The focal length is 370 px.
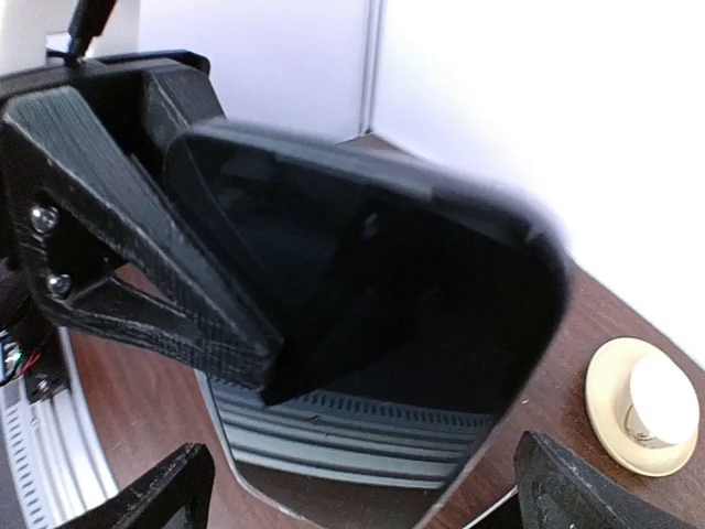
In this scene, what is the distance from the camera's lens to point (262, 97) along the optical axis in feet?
2.116

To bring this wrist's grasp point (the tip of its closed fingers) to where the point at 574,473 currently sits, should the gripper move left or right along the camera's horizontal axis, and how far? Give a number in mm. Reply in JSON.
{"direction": "right", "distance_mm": 46}

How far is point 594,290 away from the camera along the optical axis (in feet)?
1.703

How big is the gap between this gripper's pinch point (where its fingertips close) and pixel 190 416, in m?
0.328

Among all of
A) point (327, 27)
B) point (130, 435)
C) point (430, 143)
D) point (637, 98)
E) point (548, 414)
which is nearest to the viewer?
point (130, 435)

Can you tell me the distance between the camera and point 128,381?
360mm

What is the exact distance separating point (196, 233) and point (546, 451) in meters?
0.092

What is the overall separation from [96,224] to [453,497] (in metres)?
0.369

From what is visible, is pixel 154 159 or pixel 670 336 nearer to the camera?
pixel 154 159

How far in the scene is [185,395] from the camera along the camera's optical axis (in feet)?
1.184

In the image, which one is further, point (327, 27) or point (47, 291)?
point (327, 27)

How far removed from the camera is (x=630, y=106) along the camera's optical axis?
41.1 cm

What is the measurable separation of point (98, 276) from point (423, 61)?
2.408 ft

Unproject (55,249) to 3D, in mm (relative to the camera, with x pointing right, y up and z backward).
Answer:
(-75, 3, -71)

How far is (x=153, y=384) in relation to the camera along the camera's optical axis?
1.195 ft

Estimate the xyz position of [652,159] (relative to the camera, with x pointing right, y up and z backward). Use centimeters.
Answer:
(43.3, 15.1, -41.6)

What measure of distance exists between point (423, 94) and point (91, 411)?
0.771 meters

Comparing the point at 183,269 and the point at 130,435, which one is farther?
the point at 130,435

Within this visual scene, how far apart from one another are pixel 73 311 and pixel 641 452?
512 millimetres

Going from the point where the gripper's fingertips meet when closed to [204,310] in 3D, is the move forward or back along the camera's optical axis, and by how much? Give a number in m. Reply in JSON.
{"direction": "back", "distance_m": 0.029}

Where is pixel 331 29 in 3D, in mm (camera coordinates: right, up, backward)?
(-54, 466, -648)

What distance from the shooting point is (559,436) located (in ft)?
1.147

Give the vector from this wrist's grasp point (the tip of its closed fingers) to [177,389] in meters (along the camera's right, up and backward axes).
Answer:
(-0.201, -0.086, -0.272)

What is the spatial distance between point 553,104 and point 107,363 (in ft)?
2.417

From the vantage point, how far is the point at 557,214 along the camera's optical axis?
58.5 cm

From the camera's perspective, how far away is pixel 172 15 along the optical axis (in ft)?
1.433

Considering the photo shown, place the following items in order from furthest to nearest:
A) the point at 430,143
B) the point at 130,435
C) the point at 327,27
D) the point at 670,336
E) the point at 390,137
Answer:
the point at 390,137
the point at 430,143
the point at 327,27
the point at 670,336
the point at 130,435
